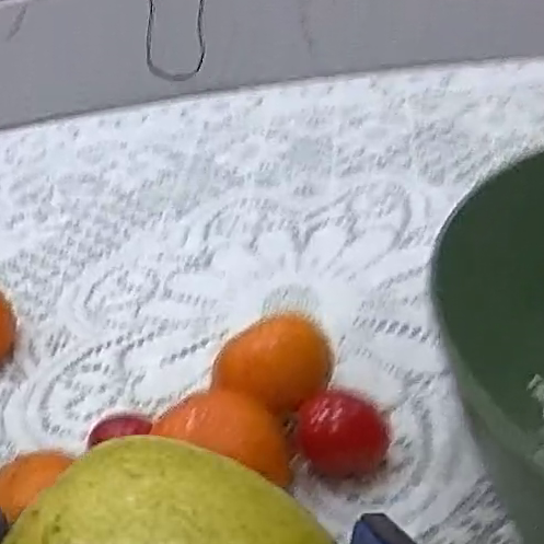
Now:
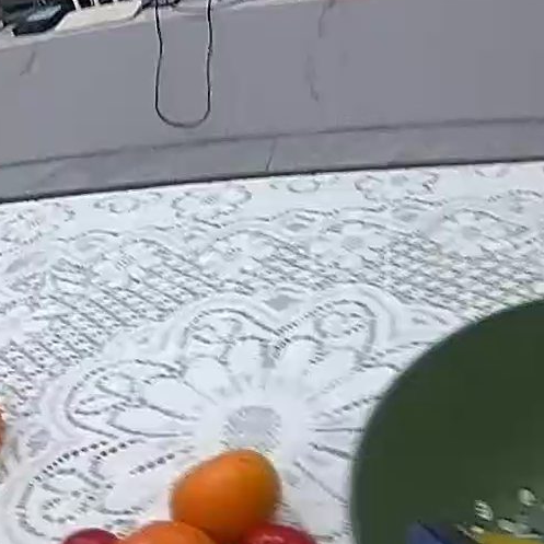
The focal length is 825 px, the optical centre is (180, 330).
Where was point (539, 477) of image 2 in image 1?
out of view
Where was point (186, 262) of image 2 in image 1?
[202, 163]
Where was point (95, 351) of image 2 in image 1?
[112, 252]
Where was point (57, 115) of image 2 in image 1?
[48, 74]
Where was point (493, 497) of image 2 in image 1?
out of view
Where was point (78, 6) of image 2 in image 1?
out of view
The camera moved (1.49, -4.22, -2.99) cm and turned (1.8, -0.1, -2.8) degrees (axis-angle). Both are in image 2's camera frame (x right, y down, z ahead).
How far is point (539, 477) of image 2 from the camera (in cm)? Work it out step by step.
In image 1: out of view, so can't triangulate
Depth by eye ≈ 30.6 cm
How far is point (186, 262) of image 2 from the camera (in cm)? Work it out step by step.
In image 1: (202, 163)
Lens distortion: small
Without the rotation = (202, 163) rotated by (-1.8, 0.1, 2.8) degrees = (211, 191)
Parallax in y = 191 − 262 = -71 px
Pixels from centre = 191 − 330 = -139 px
Depth = (focal length × move down − pixels from centre × move ahead) / parallax = (825 × (-4.22) − (-139) × (-2.99)) / (-71) = (-3481.5 − 415.61) / (-71) = -3897.11 / (-71) = 54.9 cm
